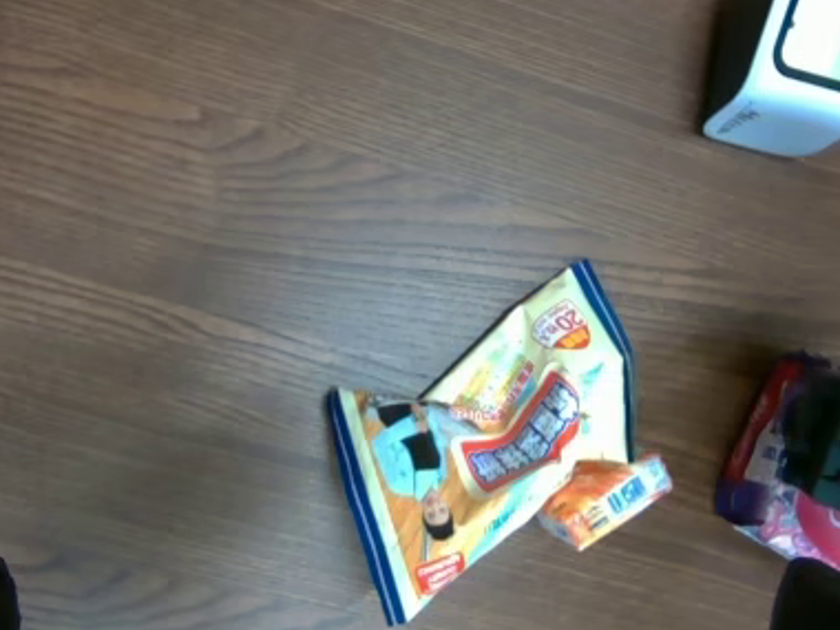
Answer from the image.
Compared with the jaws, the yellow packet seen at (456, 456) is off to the right.
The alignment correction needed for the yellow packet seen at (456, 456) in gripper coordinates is 4.2 cm right and 17.1 cm down.
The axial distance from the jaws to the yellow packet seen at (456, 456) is 27.8 cm.
